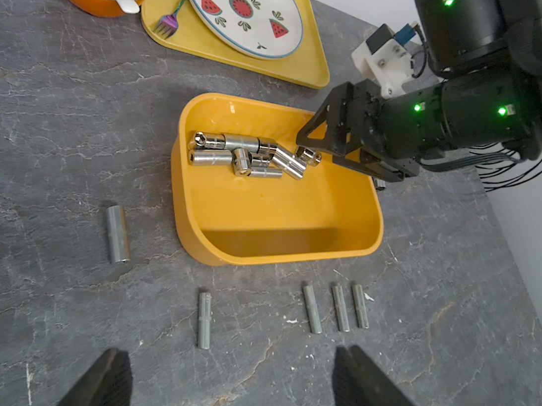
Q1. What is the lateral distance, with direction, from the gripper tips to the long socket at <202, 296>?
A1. Looks like 1.0 in left.

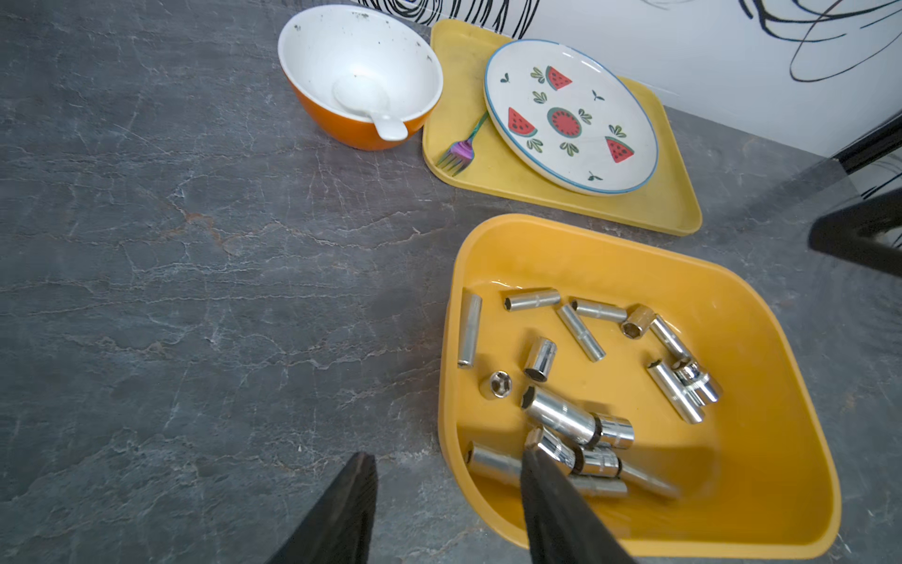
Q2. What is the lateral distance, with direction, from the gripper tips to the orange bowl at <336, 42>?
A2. Looks like 3.6 in left.

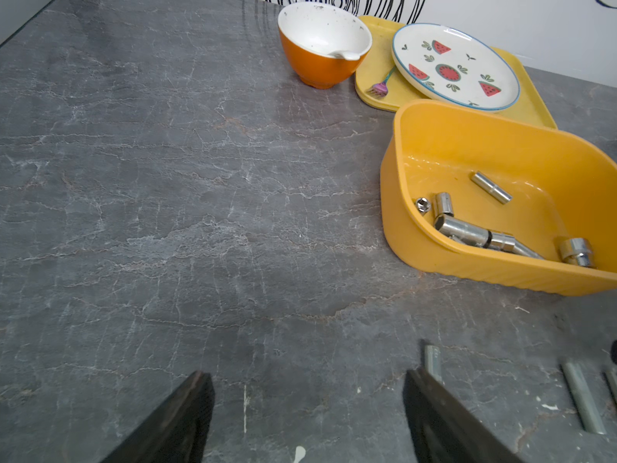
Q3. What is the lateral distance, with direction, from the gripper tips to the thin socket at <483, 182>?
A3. Looks like 8.2 in right.

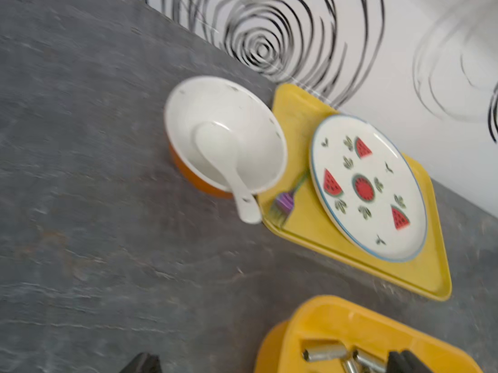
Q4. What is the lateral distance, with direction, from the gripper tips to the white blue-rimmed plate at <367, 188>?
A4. Looks like 5.2 in right.

